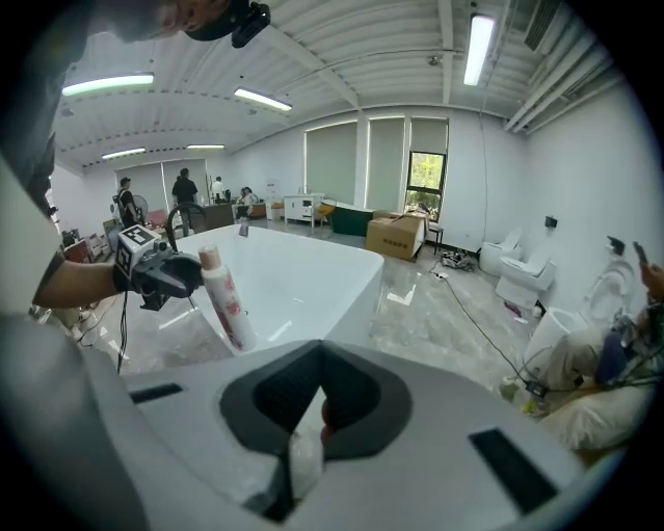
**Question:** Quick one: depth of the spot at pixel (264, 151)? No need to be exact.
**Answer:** 154 inches or so.

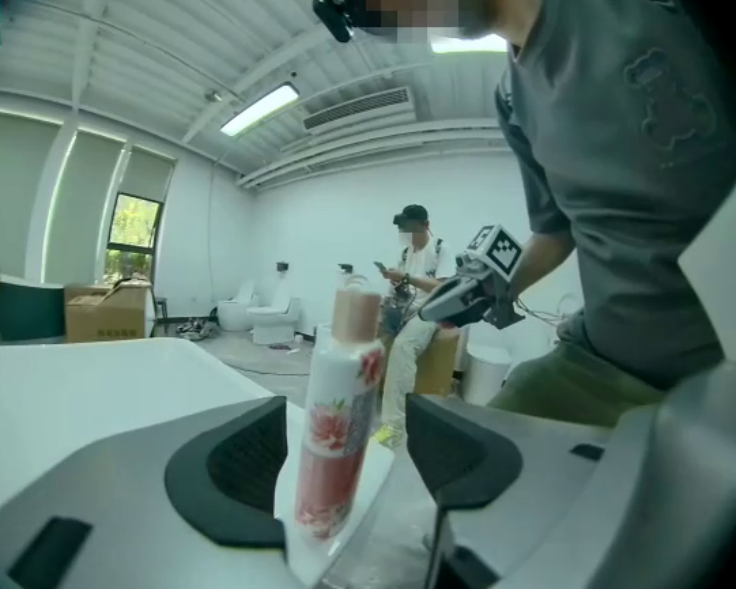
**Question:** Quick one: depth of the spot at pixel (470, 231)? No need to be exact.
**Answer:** 77 inches or so.

